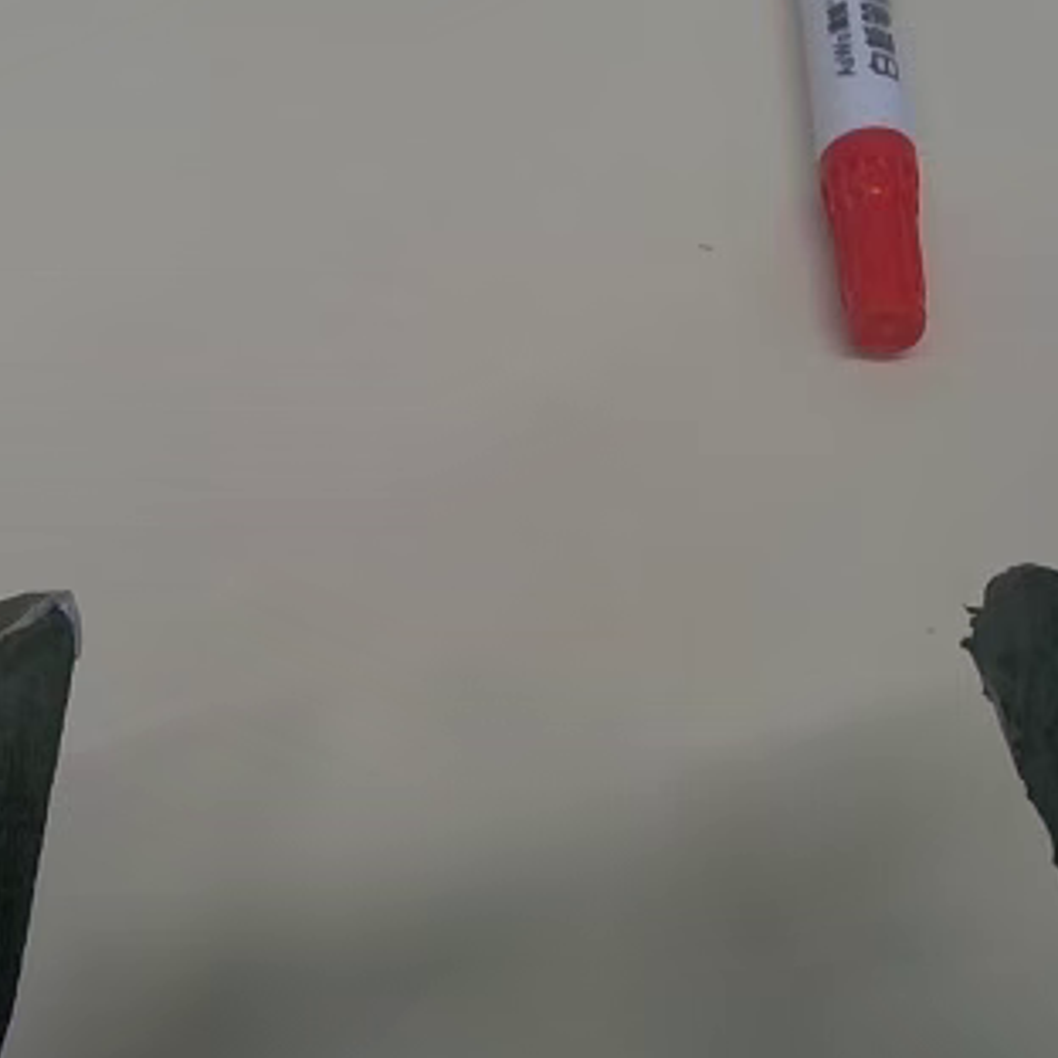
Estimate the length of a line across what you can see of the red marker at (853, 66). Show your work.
Actual size ≈ 1.3 cm
Endpoints: (805, 74), (899, 60)
Size in pixels = √((899 - 805)² + (74 - 60)²) = 95 px
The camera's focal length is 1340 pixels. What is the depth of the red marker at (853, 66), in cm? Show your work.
Distance = focal length · actual size / size in pixels = 1340 · 1.3 / 95 = 18.3 cm
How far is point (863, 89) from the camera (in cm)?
18.9
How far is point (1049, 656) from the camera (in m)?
0.090
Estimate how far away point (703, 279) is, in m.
0.183
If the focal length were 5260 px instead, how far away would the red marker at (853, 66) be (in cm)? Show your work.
Distance = focal length · actual size / size in pixels = 5260 · 1.3 / 95 = 72.0 cm
